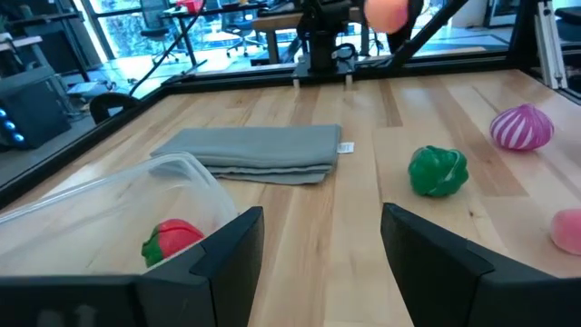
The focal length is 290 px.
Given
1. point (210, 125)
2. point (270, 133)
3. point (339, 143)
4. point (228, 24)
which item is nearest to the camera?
point (339, 143)

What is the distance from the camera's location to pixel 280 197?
315 millimetres

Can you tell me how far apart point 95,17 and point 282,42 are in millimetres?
3296

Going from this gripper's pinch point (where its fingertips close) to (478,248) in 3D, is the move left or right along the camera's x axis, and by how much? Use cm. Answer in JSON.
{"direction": "right", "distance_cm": 3.4}

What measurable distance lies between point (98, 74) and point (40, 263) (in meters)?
4.354

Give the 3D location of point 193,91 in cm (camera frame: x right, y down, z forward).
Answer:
(-23.2, -17.5, 68.2)

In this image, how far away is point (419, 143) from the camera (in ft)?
1.218

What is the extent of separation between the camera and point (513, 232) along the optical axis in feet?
0.778

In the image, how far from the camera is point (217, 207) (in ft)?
0.599

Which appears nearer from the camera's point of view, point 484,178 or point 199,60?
point 484,178

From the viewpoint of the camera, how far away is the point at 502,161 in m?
0.319

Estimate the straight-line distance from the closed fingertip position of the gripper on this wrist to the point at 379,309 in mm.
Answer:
128

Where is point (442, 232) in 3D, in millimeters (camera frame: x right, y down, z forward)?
(41, 18, 80)

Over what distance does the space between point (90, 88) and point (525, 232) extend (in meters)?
4.126

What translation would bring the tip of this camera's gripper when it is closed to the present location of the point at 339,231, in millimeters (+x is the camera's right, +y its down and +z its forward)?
(31, 38, 154)

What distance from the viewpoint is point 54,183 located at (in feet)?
1.331

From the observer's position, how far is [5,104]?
2.417m

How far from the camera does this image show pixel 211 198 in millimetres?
190

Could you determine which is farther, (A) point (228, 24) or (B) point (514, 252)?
(A) point (228, 24)

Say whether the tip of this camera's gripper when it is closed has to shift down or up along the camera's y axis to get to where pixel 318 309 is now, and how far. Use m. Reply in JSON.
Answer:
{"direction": "down", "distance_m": 0.080}

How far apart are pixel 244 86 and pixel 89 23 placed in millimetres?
4389

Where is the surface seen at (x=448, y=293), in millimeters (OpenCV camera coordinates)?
(35, 29, 66)

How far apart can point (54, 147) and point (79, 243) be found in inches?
118.74

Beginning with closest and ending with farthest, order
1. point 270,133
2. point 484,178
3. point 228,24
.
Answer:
1. point 484,178
2. point 270,133
3. point 228,24

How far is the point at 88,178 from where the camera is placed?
15.82 inches

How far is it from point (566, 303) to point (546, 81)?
586 millimetres
